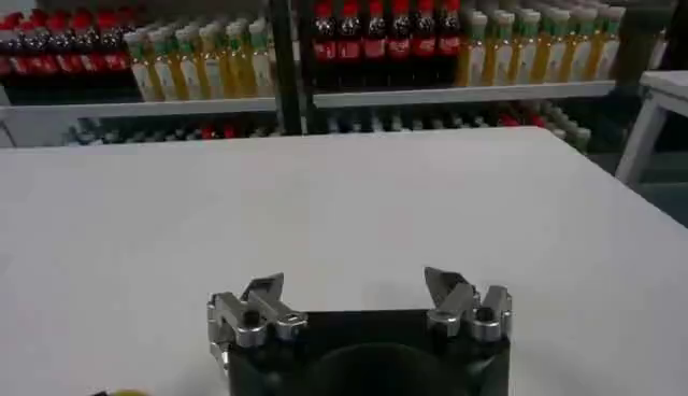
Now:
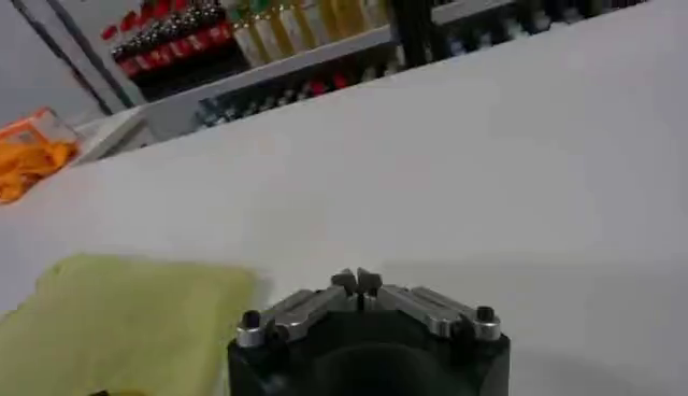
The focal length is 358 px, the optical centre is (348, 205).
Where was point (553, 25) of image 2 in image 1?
[402, 129]
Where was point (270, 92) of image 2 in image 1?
[160, 127]
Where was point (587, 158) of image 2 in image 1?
[345, 217]
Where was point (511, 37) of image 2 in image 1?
[373, 130]
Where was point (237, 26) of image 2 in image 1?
[136, 60]
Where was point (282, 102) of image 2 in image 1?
[169, 138]
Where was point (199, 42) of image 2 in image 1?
[91, 64]
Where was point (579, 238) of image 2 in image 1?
[316, 262]
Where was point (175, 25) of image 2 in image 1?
[68, 41]
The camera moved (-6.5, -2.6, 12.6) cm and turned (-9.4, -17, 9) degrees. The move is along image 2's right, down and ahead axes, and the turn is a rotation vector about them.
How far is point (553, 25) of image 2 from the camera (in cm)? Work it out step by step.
Match in image 1: (402, 129)
Lens distortion: small
Without the rotation = (402, 129) rotated by (9.4, 17, -9) degrees = (505, 36)
Parallax in x = 505 - 553 = -48 px
Pixels from centre = 505 - 348 = 157 px
Depth = (focal length * move right - pixels from centre * move ahead) / parallax = (358 * (-6.5) - 157 * 12.6) / (-48) = (-2327 - 1978.2) / (-48) = -4305.2 / (-48) = 89.7 cm
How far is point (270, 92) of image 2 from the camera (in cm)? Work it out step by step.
Match in image 1: (160, 127)
Lens distortion: small
Without the rotation = (160, 127) rotated by (9.4, 17, -9) degrees = (262, 96)
Parallax in x = 262 - 270 = -8 px, too small to triangulate
Estimated depth ~ 130.8 cm
